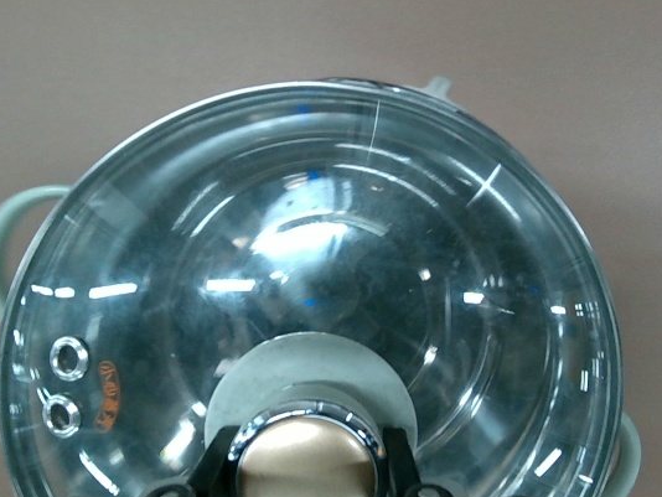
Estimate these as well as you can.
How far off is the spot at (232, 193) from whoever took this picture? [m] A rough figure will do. Estimated at 0.20 m.
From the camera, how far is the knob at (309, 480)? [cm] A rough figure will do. The depth is 13 cm.
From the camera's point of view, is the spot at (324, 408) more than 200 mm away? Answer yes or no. No
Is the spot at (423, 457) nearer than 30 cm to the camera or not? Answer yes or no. Yes
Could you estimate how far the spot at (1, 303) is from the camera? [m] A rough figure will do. I'd say 0.22 m.
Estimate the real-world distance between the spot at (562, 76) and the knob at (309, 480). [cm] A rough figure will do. About 30 cm apart.
